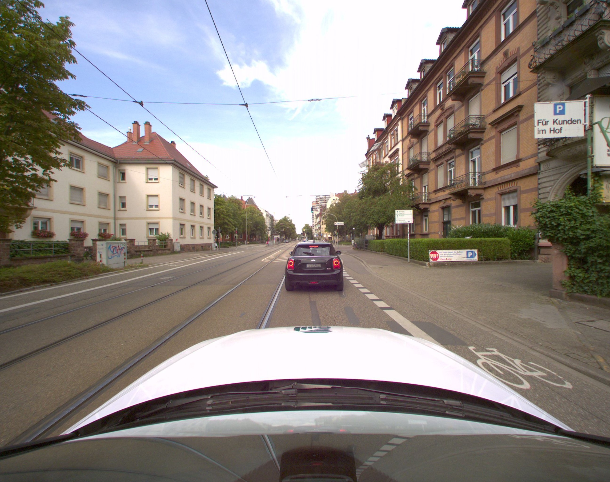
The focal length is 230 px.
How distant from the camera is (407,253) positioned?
44.4 feet

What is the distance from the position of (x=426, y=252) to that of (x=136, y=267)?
1611cm

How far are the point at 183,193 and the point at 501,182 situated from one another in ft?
99.3

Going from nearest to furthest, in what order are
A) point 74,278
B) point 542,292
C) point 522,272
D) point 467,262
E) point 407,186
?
point 542,292 → point 522,272 → point 74,278 → point 467,262 → point 407,186

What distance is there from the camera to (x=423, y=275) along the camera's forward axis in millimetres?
9026

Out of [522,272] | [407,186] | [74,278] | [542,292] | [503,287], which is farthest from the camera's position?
[407,186]

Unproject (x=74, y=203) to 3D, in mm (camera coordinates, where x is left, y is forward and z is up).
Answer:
(21026, 20453, 3206)

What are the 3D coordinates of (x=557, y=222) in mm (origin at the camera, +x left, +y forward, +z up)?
(-5417, 4990, 365)

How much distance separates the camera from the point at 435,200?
19.9 m

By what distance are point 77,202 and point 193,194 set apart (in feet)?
37.2

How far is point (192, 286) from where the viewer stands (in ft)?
26.0

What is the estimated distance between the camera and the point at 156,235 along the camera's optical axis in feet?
81.6

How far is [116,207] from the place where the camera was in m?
24.9

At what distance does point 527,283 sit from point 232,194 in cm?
7884

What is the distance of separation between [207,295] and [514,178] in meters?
16.3

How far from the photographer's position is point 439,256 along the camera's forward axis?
11.2 m

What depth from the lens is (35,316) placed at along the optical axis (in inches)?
189

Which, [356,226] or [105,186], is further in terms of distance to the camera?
[105,186]

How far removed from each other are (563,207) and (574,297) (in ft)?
6.30

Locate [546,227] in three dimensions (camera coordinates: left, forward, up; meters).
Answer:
(-5.41, 5.21, 0.27)

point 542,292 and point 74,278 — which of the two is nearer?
point 542,292

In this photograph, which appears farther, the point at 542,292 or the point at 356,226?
the point at 356,226

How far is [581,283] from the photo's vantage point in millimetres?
4796
